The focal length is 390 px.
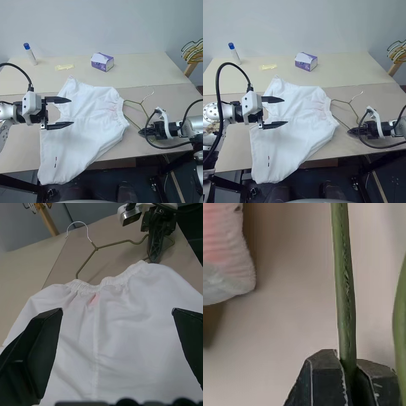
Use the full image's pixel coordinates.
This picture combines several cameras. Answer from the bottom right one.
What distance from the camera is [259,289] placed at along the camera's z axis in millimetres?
163

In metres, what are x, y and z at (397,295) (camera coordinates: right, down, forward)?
(0.014, -0.001, 0.058)

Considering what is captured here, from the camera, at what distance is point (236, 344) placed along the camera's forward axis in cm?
17.2

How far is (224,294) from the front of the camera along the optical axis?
0.162 metres

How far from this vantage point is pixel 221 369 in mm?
179

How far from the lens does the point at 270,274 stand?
0.159m

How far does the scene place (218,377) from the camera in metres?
0.180

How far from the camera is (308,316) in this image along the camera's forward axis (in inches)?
5.68

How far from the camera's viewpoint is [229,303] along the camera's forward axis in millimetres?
177

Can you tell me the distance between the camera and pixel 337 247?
0.333 feet

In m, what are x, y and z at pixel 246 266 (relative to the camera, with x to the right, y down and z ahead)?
(-0.023, -0.015, 0.159)

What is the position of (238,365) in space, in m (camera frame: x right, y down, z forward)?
(-0.029, 0.027, 0.171)
